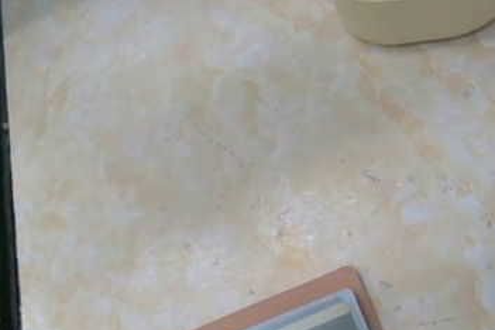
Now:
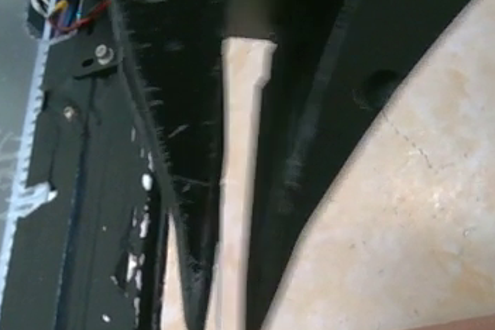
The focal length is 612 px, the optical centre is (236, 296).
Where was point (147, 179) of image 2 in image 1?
out of view
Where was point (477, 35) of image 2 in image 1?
[262, 50]
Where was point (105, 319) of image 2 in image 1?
out of view
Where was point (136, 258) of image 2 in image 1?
out of view
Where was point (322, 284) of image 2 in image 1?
[166, 284]
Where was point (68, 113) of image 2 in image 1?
out of view
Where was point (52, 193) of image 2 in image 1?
out of view
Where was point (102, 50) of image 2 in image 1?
out of view
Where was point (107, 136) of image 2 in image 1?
out of view
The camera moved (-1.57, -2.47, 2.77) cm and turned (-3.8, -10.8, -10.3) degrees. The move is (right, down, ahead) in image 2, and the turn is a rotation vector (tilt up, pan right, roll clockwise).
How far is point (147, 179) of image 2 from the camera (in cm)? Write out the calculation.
Same point in image 1: out of view, so can't triangulate
Estimated depth ≈ 40.7 cm
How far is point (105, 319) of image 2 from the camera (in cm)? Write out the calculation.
Same point in image 1: out of view, so can't triangulate
Estimated depth ≈ 38.6 cm
